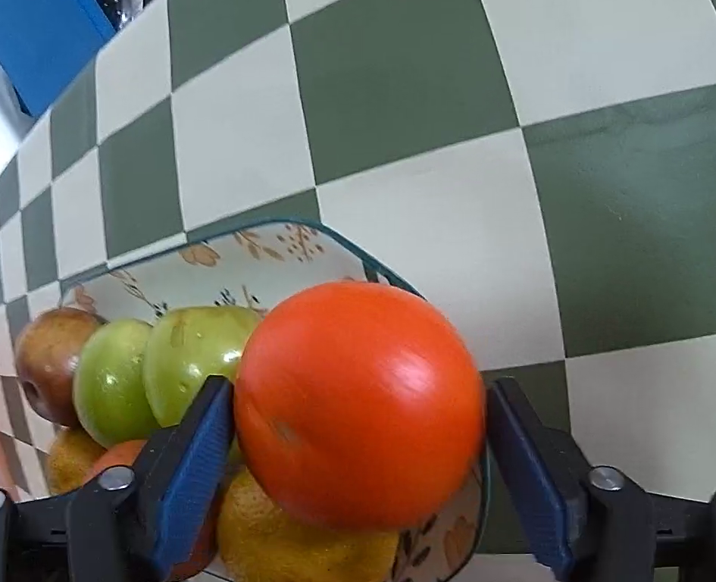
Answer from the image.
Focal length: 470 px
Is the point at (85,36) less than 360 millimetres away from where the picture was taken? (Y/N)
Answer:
N
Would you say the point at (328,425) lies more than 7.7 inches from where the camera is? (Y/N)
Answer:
N
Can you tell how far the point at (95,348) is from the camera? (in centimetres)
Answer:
17.4 centimetres
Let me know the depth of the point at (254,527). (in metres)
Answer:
0.122 metres
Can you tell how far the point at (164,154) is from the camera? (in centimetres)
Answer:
21.6 centimetres
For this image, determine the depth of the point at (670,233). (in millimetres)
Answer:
115 millimetres
